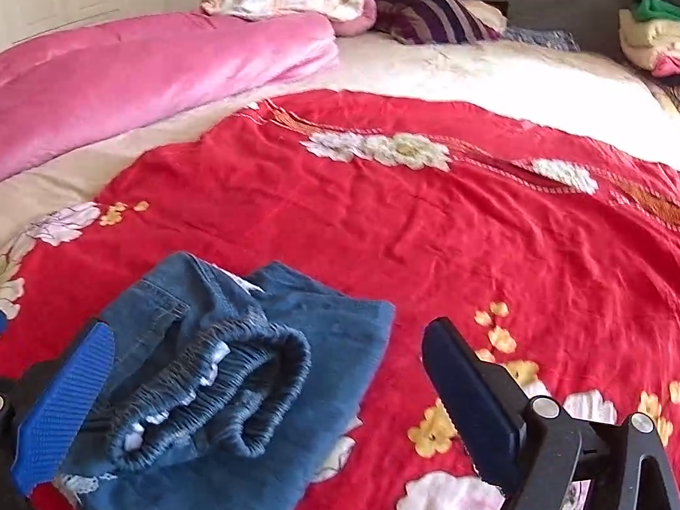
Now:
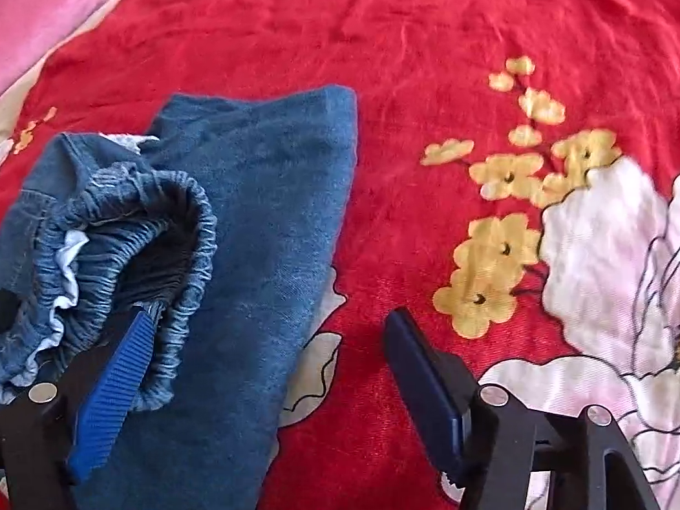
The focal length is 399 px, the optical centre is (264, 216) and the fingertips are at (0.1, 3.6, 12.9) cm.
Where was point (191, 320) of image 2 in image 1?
[285, 413]
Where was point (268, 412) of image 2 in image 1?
[309, 471]
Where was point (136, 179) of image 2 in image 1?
[275, 328]
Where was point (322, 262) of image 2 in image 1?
[357, 401]
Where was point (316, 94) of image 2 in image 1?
[375, 304]
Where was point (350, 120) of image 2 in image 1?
[388, 325]
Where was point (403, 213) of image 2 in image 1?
[403, 385]
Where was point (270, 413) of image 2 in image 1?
[310, 471]
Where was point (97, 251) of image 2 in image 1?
[231, 358]
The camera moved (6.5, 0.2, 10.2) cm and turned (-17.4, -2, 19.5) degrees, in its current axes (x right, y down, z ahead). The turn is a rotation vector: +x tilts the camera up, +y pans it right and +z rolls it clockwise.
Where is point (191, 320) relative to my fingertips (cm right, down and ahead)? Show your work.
In image 1: (285, 413)
Lens distortion: too large to triangulate
Estimated depth ≈ 13.1 cm
Right of the camera ≈ -2.5 cm
Down from the camera ≈ 3.6 cm
Offset = (right, down, depth) - fingertips = (-2.5, 3.6, 13.1) - (0.1, 3.6, 12.9) = (-2.6, 0.0, 0.2) cm
Between the fingers? maybe
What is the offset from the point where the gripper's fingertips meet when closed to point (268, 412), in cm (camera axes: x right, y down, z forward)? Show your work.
In image 1: (309, 471)
Lens distortion: too large to triangulate
Estimated depth ≈ 11.2 cm
Right of the camera ≈ 0.1 cm
Down from the camera ≈ 6.0 cm
Offset = (right, down, depth) - fingertips = (0.1, 6.0, 11.2) - (0.1, 3.6, 12.9) = (0.0, 2.4, -1.7) cm
Between the fingers? no
